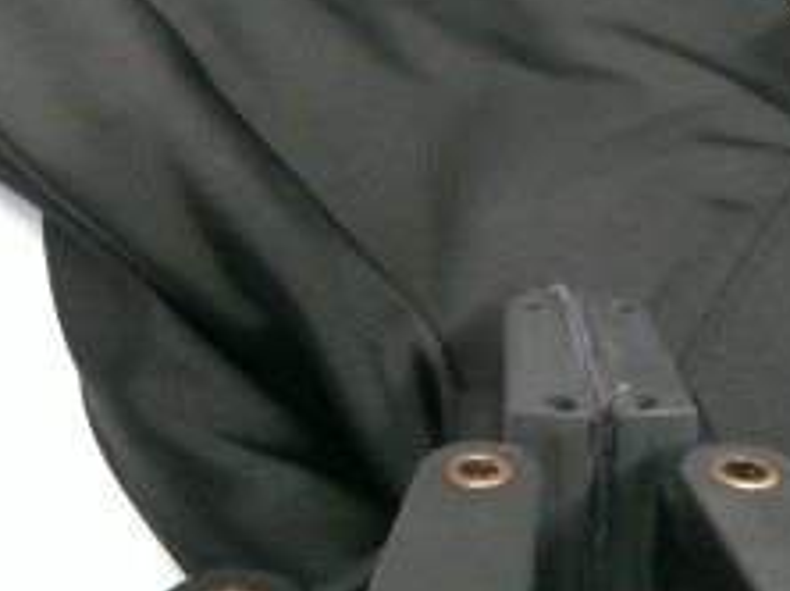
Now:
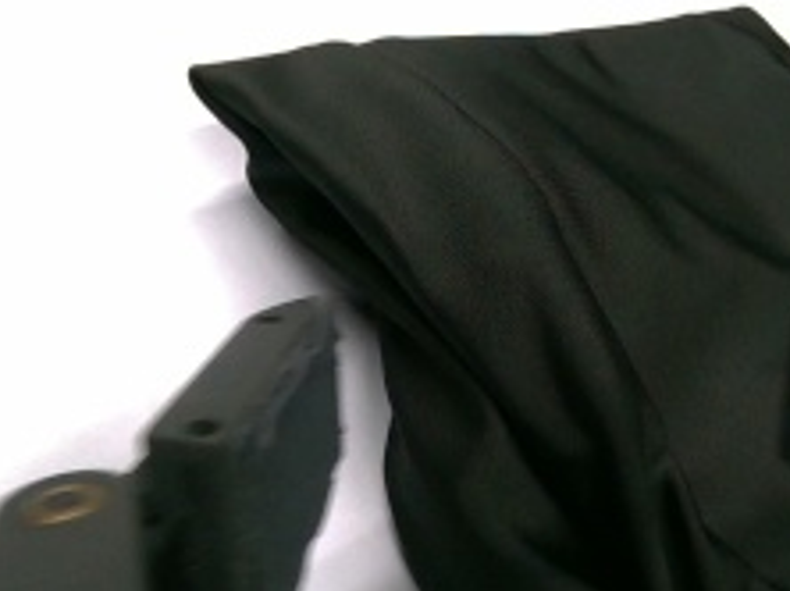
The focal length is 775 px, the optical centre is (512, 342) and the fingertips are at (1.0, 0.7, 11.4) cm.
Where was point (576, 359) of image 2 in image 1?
[228, 214]
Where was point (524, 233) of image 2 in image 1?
[142, 65]
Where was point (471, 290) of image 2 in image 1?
[83, 144]
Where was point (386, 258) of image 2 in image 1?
out of view
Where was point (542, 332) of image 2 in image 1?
[182, 187]
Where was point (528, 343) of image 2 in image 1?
[166, 202]
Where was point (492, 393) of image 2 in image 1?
[136, 266]
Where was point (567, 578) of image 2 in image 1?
[286, 469]
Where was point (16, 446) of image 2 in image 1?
out of view
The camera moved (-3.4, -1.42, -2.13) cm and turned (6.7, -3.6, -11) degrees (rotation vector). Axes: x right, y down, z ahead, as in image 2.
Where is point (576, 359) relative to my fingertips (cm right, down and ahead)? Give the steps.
Match in image 1: (228, 214)
Lens distortion: small
Without the rotation = (228, 214) rotated by (-6.7, 3.6, 11) degrees = (306, 262)
Shift in x = 306 - 576 = -270 px
Pixels from centre = 306 - 512 = -206 px
Depth = (focal length * move right - pixels from centre * move ahead) / shift = (775 * (-3.4) - (-206) * (-2.13)) / (-270) = (-2635 - 438.78) / (-270) = -3073.78 / (-270) = 11.4 cm
Right of the camera = (x - centre x) * depth / focal length = (576 - 512) * 11.4 / 775 = 0.9 cm
Down from the camera = (y - centre y) * depth / focal length = (359 - 342) * 11.4 / 775 = 0.3 cm
Offset = (right, down, depth) - fingertips = (0.9, 0.3, 11.4) - (1.0, 0.7, 11.4) = (-0.1, -0.4, 0.0) cm
Between the fingers? yes
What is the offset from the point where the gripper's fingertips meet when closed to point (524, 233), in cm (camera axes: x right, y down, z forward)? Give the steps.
Match in image 1: (142, 65)
Lens distortion: small
Without the rotation = (142, 65) rotated by (-6.7, 3.6, 11) degrees = (259, 112)
Shift in x = 259 - 524 = -265 px
Pixels from centre = 259 - 512 = -253 px
Depth = (focal length * move right - pixels from centre * move ahead) / shift = (775 * (-3.4) - (-253) * (-2.13)) / (-265) = (-2635 - 538.89) / (-265) = -3173.89 / (-265) = 12.0 cm
Right of the camera = (x - centre x) * depth / focal length = (524 - 512) * 12.0 / 775 = 0.2 cm
Down from the camera = (y - centre y) * depth / focal length = (233 - 342) * 12.0 / 775 = -1.7 cm
Offset = (right, down, depth) - fingertips = (0.2, -1.7, 12.0) - (1.0, 0.7, 11.4) = (-0.8, -2.4, 0.6) cm
Between the fingers? no
